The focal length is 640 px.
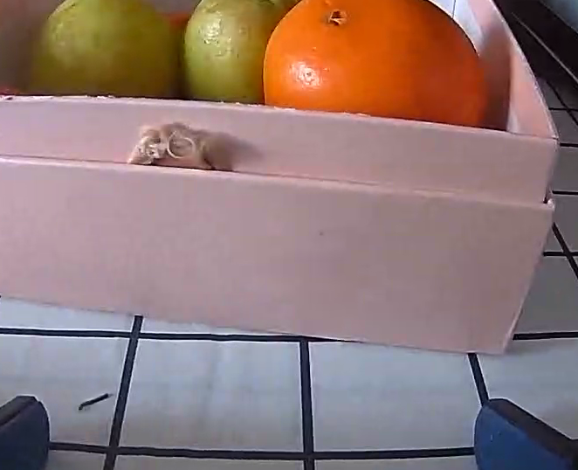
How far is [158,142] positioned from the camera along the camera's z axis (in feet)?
0.480

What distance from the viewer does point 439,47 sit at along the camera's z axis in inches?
6.94

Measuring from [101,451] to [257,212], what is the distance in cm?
6.8

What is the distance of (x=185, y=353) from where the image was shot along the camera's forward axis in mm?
172

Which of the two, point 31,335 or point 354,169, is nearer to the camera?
point 354,169

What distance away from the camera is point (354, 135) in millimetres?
141

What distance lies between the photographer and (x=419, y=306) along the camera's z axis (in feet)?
0.542

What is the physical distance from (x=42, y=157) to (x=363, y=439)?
105mm

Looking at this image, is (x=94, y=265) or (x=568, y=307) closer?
(x=94, y=265)

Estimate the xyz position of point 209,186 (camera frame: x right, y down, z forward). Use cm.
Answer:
(-1.9, -1.1, 15.1)

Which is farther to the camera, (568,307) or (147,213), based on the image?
(568,307)

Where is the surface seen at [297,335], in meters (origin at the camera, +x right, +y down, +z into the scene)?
(0.002, 0.028, 0.179)

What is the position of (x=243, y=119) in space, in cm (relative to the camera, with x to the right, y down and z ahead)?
(-1.0, -2.6, 14.3)

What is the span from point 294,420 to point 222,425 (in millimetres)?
18

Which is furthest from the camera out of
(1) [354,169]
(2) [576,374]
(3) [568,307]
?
(3) [568,307]

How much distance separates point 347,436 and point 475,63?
11.3cm

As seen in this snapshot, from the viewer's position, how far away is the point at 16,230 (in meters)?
0.166

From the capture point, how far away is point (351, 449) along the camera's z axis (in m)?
0.149

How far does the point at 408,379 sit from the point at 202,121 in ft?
0.278

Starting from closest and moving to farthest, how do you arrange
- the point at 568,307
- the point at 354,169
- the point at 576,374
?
1. the point at 354,169
2. the point at 576,374
3. the point at 568,307

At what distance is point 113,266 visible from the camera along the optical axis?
0.170 m

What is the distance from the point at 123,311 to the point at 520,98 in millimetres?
127

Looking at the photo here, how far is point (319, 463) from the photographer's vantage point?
0.146 m
